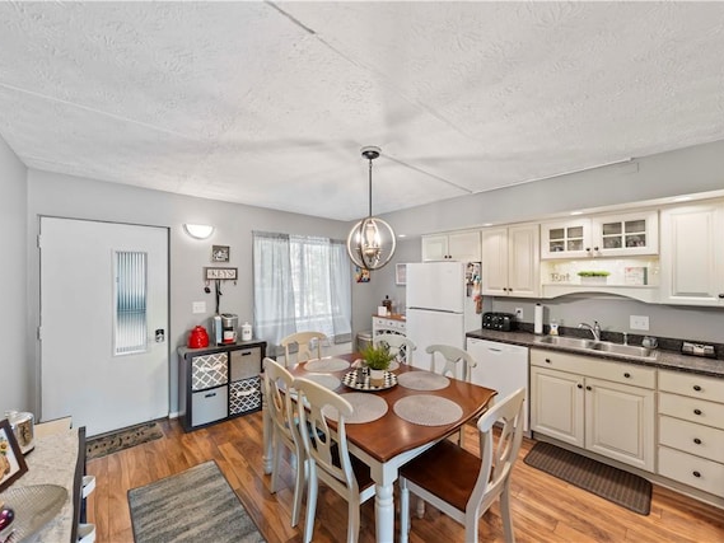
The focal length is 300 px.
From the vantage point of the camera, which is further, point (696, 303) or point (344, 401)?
point (696, 303)

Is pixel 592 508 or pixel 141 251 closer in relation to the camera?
pixel 592 508

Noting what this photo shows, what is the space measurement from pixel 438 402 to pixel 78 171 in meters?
3.46

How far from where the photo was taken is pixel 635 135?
1.97m

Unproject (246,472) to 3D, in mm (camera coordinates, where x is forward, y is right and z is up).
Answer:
(2394, -897, -1574)

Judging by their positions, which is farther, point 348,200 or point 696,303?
point 348,200

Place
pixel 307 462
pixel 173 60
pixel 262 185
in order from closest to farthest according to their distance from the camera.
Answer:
1. pixel 173 60
2. pixel 307 462
3. pixel 262 185

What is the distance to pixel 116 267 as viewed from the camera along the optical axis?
299 centimetres

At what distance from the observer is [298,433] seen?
188 cm

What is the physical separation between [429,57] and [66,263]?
3.37 m

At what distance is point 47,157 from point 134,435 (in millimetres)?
2508

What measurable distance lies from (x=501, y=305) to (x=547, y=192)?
1309 mm

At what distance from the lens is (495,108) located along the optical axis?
1.68 metres

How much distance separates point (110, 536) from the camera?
1838 millimetres

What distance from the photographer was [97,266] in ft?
9.52

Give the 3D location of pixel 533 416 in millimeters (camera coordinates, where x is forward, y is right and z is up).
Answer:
(2729, 1590, -1334)

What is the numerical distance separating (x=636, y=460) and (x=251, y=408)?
3546mm

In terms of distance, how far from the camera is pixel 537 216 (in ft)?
9.33

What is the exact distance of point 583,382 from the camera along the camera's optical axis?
242 cm

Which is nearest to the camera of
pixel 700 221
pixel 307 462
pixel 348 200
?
pixel 307 462

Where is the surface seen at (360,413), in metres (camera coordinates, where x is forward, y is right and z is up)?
(1.71, 0.00, -0.81)

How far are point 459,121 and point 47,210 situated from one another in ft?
11.3

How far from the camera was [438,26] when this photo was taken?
3.67 feet
